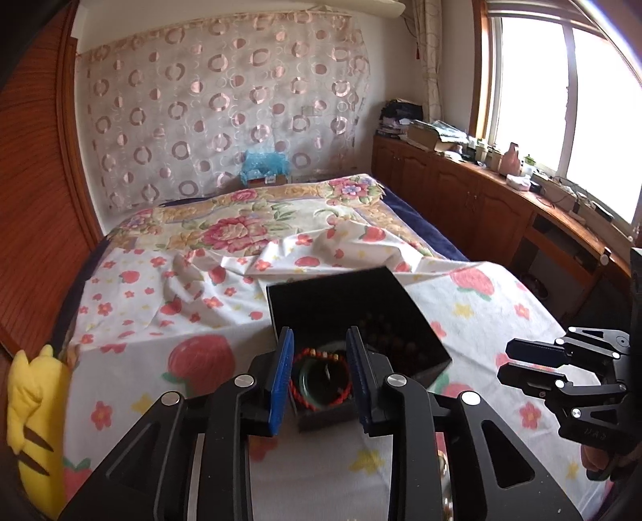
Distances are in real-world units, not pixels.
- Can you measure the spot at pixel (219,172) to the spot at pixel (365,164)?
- 1.26 meters
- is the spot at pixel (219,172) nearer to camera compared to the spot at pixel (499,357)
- No
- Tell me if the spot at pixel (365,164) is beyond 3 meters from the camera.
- No
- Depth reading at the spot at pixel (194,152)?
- 1.51 meters
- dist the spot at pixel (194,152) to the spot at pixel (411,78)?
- 1.96 meters
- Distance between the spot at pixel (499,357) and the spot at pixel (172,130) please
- 2.05 meters
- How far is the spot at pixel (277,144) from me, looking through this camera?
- 1.74 meters
